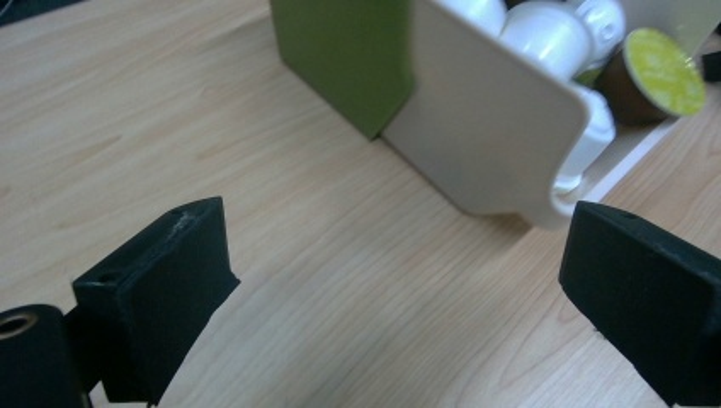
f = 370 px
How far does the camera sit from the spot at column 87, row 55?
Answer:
0.313 meters or so.
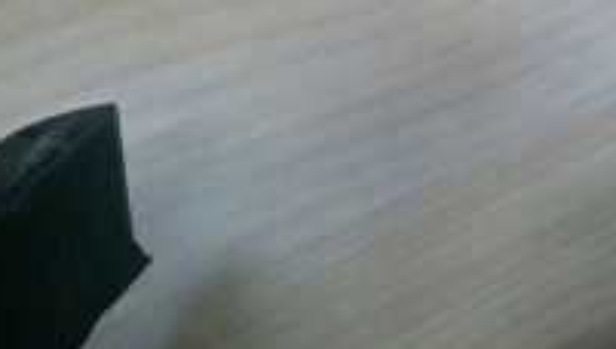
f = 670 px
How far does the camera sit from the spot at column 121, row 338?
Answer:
0.115 meters or so.
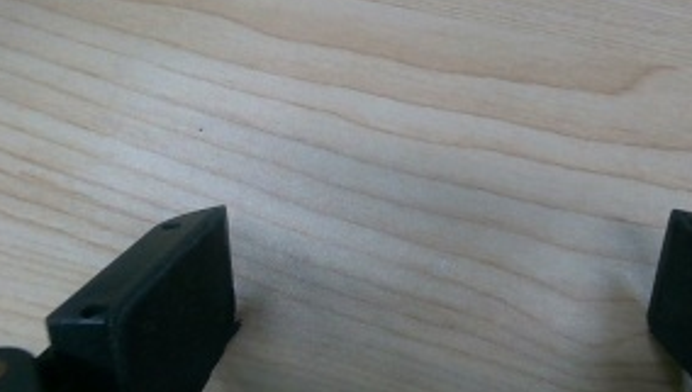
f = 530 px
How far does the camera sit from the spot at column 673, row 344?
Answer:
0.087 meters or so.
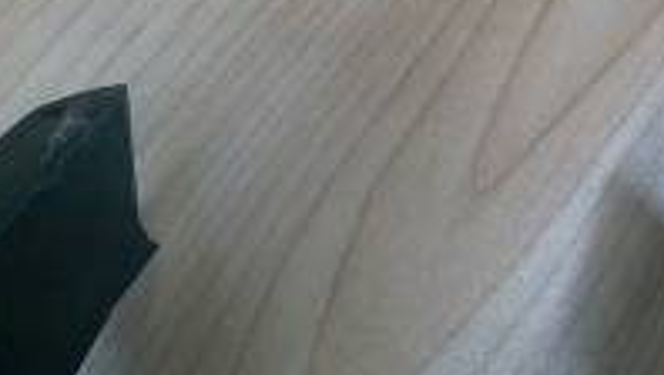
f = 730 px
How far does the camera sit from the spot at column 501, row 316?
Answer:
0.100 meters or so.
